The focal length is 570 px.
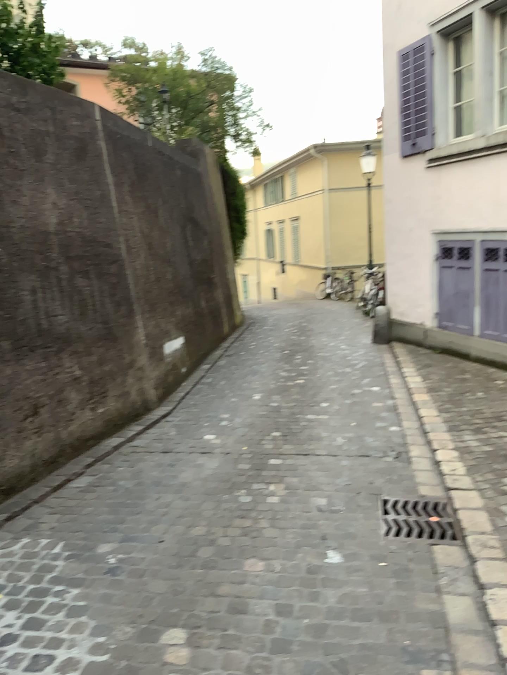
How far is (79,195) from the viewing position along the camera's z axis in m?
4.48

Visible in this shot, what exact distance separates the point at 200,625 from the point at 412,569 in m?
0.98

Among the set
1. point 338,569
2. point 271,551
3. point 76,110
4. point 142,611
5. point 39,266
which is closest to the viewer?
point 142,611

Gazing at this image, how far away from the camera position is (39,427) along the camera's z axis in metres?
3.76

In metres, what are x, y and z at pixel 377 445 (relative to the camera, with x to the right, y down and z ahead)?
(0.90, 0.80, 4.12)

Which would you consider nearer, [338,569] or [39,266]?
[338,569]

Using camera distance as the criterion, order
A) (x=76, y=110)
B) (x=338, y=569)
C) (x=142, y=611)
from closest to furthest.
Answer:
(x=142, y=611) < (x=338, y=569) < (x=76, y=110)

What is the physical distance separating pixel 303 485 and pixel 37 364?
6.36 feet

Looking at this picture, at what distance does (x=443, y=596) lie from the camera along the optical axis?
7.71 feet

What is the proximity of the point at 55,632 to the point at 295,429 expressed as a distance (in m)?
2.62

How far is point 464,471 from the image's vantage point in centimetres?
355

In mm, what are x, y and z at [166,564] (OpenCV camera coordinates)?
(-414, 1075, 2658)

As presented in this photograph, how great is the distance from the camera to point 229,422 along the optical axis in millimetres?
4840

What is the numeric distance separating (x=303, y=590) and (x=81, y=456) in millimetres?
2228

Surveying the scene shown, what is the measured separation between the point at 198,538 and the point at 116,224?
3046 mm

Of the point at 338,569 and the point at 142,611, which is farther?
the point at 338,569

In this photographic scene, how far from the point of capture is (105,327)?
469cm

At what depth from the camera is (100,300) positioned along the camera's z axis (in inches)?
183

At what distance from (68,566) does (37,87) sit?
10.6ft

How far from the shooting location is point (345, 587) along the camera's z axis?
2.42m

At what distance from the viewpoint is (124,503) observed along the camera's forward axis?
11.0ft

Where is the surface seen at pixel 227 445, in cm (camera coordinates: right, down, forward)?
(-21, 83, 426)
